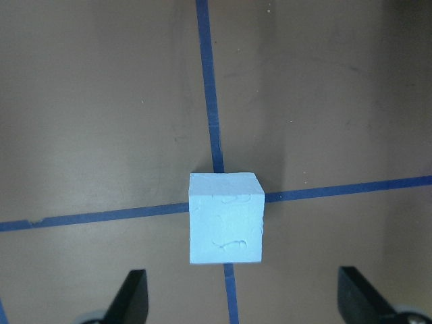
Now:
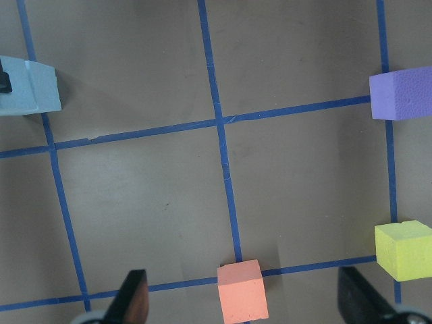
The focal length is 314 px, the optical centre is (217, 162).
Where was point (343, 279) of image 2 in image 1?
on the gripper
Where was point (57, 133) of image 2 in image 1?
out of view
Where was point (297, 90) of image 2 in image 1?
[337, 165]
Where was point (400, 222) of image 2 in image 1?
out of view
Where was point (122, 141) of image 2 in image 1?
[80, 226]
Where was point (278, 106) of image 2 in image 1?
[308, 185]
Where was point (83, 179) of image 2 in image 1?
[24, 273]
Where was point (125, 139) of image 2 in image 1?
[83, 223]
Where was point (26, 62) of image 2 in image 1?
out of view
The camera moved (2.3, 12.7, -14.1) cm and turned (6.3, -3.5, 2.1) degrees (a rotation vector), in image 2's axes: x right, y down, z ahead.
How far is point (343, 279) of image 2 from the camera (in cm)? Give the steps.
Same point in image 1: it moves with the camera, so can't triangulate
Depth by eye ≈ 13.8 cm
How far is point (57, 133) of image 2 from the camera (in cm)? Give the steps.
Same point in image 1: out of view, so can't triangulate
Depth by eye ≈ 43.9 cm
